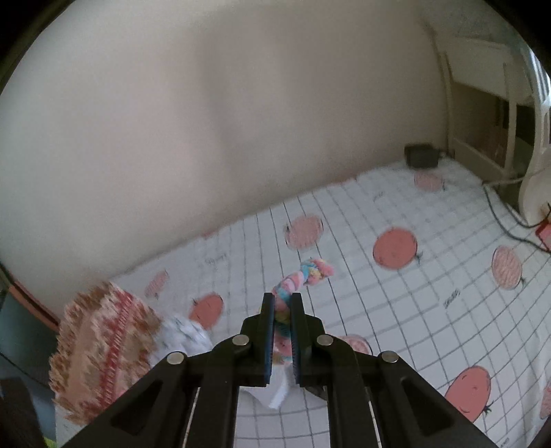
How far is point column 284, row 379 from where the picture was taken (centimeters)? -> Close to 18.0 centimeters.
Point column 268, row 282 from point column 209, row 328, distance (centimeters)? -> About 11.2 centimeters apart.
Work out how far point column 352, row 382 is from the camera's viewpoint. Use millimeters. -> It's 48 millimeters away.
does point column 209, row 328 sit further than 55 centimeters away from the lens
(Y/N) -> N.
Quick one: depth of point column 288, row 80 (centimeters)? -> It's 31.4 centimeters away.
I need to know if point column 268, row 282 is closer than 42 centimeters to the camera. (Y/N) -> Y.
